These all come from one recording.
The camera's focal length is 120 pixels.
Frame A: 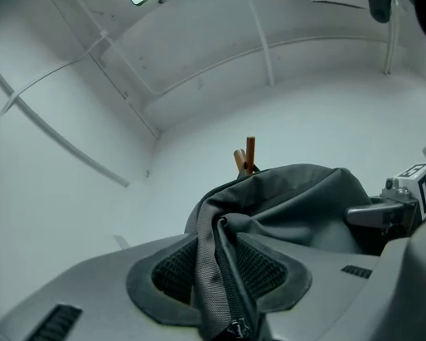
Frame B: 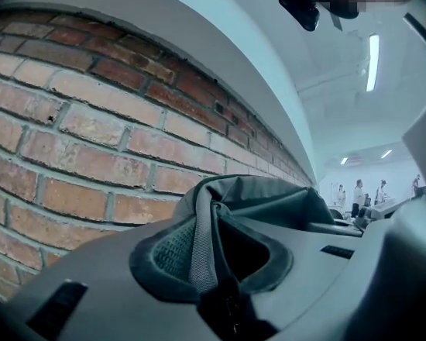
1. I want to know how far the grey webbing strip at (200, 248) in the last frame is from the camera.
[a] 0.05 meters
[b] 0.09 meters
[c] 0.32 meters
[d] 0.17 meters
b
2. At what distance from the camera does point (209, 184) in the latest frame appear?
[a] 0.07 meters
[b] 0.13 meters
b
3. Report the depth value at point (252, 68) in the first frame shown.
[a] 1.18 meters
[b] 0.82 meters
a
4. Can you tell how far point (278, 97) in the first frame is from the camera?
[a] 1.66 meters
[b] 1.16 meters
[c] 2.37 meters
b
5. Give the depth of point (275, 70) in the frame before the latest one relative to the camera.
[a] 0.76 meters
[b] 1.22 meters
b
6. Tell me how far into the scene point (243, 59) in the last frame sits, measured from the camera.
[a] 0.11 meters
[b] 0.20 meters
b
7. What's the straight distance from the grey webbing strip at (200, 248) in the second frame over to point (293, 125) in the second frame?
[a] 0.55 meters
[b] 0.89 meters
a
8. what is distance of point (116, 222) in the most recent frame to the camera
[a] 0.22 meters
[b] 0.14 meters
b
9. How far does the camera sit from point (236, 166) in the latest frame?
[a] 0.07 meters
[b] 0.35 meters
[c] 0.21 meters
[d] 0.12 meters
b
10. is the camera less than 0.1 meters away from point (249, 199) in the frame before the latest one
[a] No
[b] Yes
a
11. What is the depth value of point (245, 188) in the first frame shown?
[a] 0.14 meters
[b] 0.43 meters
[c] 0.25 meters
a
